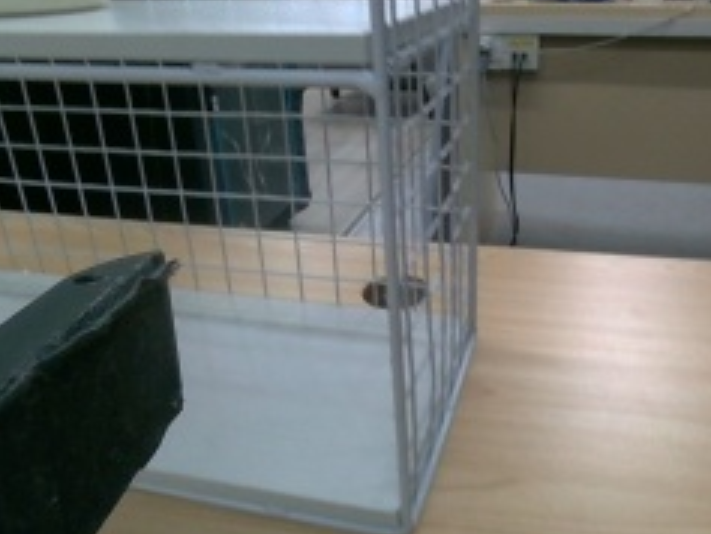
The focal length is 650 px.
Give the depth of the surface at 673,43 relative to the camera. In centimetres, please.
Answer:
It's about 137.0 centimetres away.
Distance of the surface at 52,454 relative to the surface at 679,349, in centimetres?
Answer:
Best guess: 37.3 centimetres.
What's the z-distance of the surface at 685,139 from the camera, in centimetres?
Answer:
Its depth is about 145.2 centimetres.
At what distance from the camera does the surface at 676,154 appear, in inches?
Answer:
The depth is 58.0 inches.
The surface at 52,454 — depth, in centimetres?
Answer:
I'd estimate 6.9 centimetres.
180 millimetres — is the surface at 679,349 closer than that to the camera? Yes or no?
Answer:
no
